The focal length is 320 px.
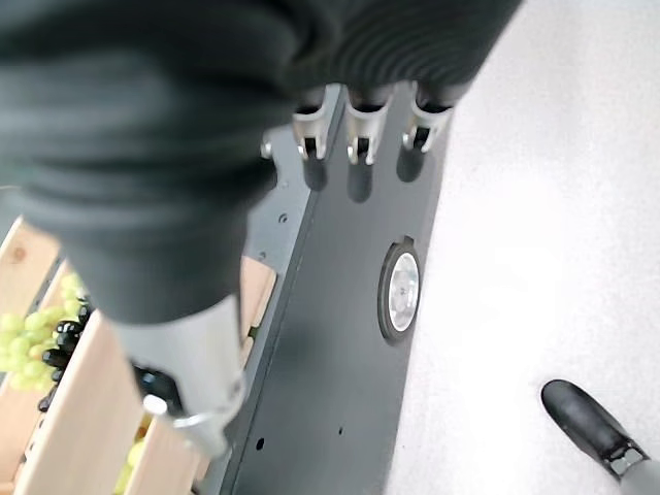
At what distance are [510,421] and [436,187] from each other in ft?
1.585

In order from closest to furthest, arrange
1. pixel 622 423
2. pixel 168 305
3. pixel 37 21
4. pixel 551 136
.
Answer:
pixel 37 21 → pixel 168 305 → pixel 622 423 → pixel 551 136

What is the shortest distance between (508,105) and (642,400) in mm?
641

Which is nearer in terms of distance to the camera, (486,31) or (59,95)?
(59,95)

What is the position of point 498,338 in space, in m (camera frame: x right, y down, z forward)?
(0.343, 0.139, 0.611)

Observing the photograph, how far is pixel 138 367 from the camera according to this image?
2.83 inches

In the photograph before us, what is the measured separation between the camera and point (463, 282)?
665mm

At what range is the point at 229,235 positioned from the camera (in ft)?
0.204

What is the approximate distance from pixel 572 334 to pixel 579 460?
200 mm

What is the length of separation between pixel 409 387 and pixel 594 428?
0.923 ft

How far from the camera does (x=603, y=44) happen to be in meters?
0.724

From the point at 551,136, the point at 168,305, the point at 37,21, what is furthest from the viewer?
the point at 551,136

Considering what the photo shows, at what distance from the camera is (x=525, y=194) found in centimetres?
67.7

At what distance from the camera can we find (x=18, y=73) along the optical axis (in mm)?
40

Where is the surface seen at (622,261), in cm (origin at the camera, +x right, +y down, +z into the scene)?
(54.7, -0.6, 57.8)

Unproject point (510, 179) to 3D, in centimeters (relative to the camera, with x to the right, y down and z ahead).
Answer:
(41.9, -18.1, 69.8)

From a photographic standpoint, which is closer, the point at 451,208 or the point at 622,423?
the point at 622,423

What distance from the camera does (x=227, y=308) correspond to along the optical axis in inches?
2.91

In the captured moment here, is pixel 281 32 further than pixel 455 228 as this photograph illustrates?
No

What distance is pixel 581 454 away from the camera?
1.696ft

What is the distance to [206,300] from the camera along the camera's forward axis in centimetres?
6.8

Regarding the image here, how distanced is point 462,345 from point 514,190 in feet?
1.138

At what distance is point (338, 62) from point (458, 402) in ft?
2.193
